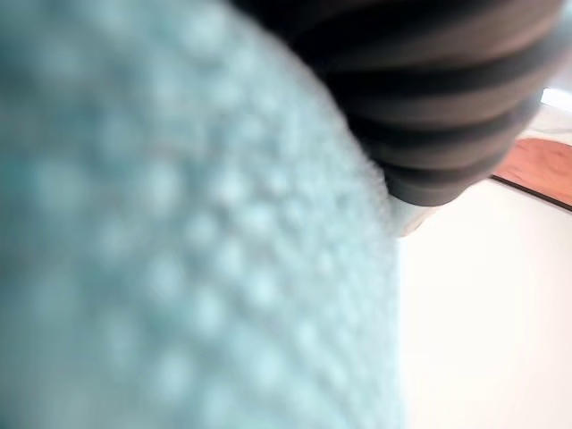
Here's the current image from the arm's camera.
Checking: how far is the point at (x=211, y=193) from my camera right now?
3.0 inches

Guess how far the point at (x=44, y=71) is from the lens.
1.8 inches

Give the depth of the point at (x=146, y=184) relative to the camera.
2.7 inches

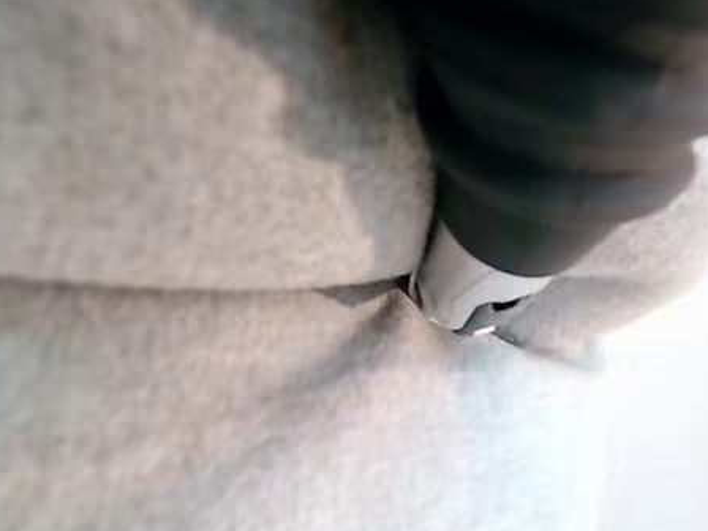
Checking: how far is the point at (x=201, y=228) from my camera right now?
2.8 inches

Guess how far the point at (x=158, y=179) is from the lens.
2.6 inches

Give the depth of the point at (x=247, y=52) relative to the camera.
2.4 inches

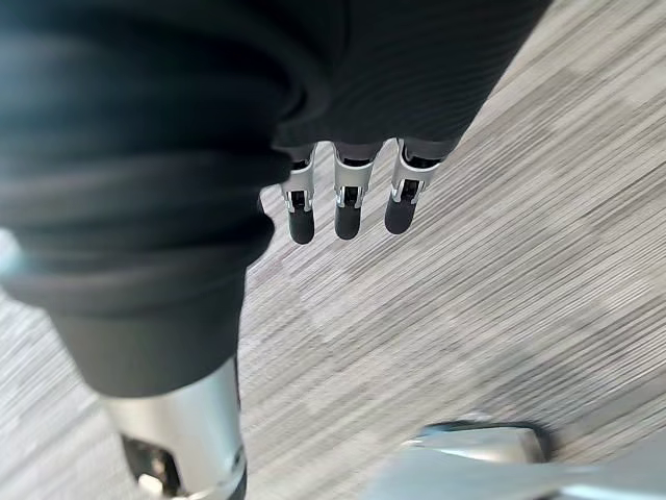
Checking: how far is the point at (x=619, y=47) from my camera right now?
18.5 inches

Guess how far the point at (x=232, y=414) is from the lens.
3.0 inches

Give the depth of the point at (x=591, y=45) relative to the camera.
19.2 inches

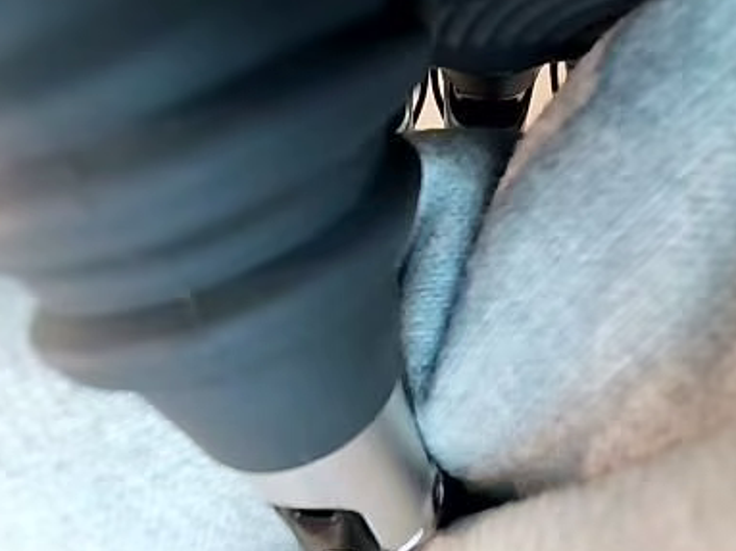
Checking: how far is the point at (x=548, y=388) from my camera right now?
2.8 inches

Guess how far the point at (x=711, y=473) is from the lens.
2.2 inches

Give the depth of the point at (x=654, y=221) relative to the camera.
2.7 inches

